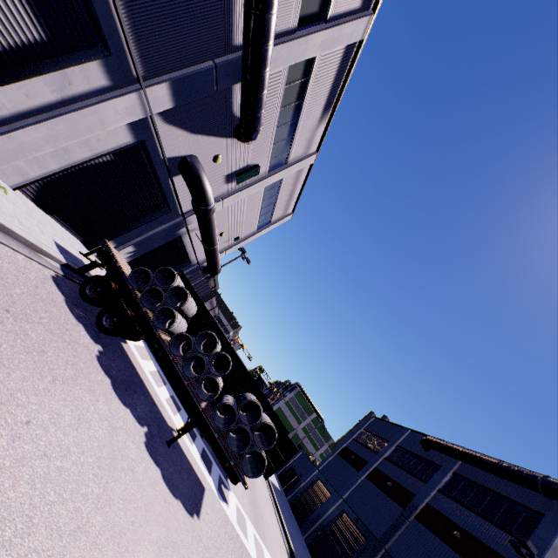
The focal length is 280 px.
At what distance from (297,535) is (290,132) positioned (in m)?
30.5

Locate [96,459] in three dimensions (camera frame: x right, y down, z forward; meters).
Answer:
(-3.52, 3.47, 5.37)

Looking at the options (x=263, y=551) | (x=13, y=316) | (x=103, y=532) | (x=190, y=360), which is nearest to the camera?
(x=103, y=532)

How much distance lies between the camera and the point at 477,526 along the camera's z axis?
17.4 meters

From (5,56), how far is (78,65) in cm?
141

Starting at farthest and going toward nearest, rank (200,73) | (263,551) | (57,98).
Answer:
(263,551) > (200,73) > (57,98)

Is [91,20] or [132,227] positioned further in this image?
[132,227]

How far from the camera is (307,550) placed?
23234 mm

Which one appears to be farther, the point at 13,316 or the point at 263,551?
the point at 263,551

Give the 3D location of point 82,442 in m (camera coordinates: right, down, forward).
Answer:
(-3.72, 3.09, 5.28)

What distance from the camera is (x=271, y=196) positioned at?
21266mm

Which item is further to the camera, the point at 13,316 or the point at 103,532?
the point at 13,316

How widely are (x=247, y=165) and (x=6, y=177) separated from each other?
33.4 ft

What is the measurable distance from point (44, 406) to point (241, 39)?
11433mm

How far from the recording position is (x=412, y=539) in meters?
19.3

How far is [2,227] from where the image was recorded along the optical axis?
6969 mm

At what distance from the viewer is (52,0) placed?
621cm

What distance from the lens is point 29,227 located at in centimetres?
837

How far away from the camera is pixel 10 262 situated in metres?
6.74

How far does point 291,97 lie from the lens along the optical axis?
1327 centimetres

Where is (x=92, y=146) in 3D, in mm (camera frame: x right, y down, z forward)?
(-6208, -4434, 9305)

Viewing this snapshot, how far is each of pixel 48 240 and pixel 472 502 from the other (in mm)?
28397

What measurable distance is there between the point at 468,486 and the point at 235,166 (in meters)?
27.1
